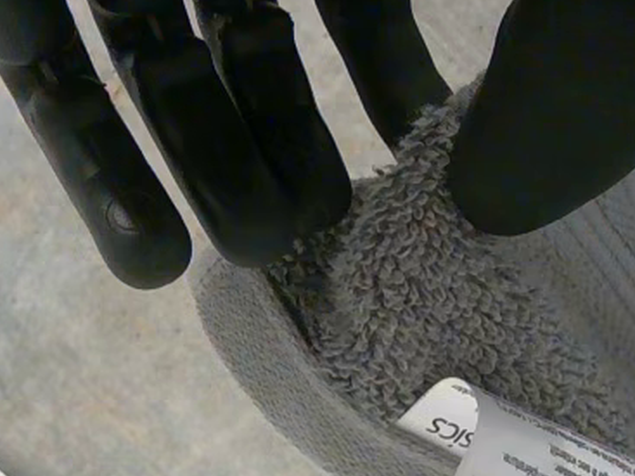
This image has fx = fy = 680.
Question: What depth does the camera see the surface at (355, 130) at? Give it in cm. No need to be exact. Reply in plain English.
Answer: In this image, the depth of the surface at (355, 130) is roughly 62 centimeters.

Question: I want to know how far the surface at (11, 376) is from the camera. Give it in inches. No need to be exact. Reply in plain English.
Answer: Measured from the camera, the surface at (11, 376) is 24 inches away.

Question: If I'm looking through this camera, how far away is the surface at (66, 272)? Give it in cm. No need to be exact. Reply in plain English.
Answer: The camera is separated from the surface at (66, 272) by 61 centimeters.

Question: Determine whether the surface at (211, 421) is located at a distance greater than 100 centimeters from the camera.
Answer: No.

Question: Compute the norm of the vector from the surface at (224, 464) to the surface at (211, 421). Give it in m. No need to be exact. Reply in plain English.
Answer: The distance from the surface at (224, 464) to the surface at (211, 421) is 0.04 meters.

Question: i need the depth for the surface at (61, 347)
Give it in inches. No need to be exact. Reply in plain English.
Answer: From the lens, the surface at (61, 347) is about 24 inches away.

